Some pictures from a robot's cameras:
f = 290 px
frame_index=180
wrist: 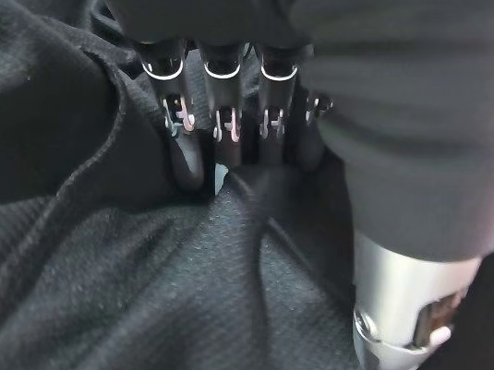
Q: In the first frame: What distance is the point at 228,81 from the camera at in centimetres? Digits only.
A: 9.7
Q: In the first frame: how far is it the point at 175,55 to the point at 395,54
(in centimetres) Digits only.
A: 6.4
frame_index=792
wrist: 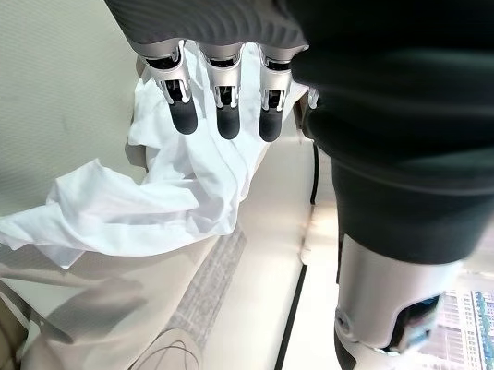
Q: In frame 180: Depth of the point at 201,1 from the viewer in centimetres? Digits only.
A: 6.9
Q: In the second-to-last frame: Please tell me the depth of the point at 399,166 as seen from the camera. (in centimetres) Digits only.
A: 6.3
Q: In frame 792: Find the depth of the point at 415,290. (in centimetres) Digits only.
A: 6.1
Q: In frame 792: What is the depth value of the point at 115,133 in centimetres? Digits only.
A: 27.3
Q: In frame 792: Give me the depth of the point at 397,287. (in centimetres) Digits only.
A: 6.2
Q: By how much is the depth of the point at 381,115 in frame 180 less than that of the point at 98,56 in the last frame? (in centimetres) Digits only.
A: 19.4
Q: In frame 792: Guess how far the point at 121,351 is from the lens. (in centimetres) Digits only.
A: 39.6
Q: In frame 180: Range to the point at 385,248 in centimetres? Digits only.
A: 6.8
